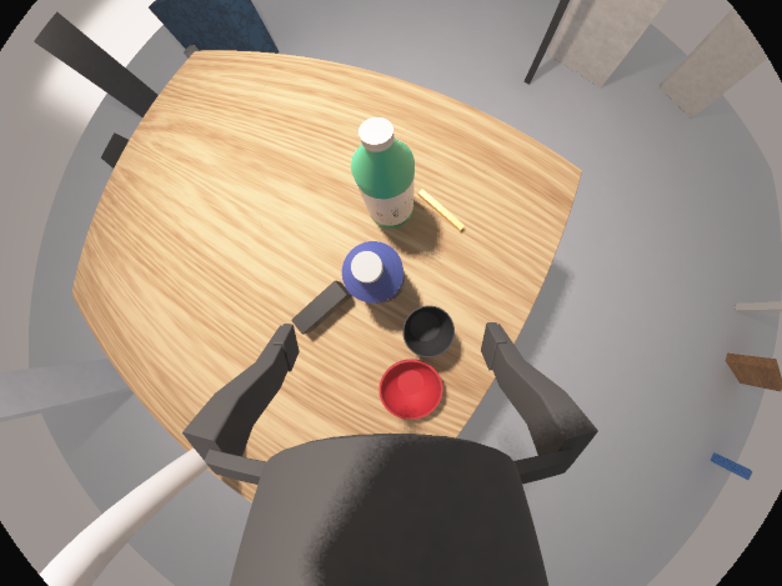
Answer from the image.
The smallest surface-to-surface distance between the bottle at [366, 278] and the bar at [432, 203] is 98 mm.
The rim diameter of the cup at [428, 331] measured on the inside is 59 mm.
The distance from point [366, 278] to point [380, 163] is 110 mm.
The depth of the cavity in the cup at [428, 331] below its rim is 76 mm.
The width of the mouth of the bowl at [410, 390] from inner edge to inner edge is 80 mm.
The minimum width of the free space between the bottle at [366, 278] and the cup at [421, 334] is 28 mm.
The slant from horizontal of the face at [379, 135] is 1°.
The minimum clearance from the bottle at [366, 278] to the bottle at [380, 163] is 43 mm.
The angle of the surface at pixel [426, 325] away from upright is 90°.
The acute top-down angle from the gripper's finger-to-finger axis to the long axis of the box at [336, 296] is 40°.
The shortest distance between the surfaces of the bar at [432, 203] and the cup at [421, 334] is 125 mm.
